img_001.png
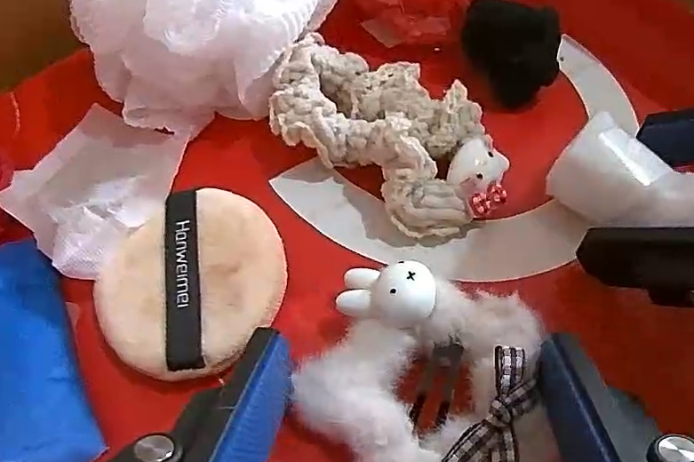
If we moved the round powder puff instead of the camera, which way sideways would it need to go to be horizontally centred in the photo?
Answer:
right
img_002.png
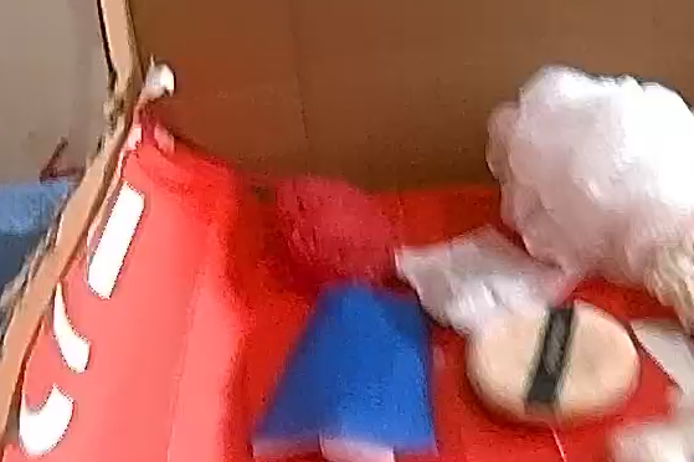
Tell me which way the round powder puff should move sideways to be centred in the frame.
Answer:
left
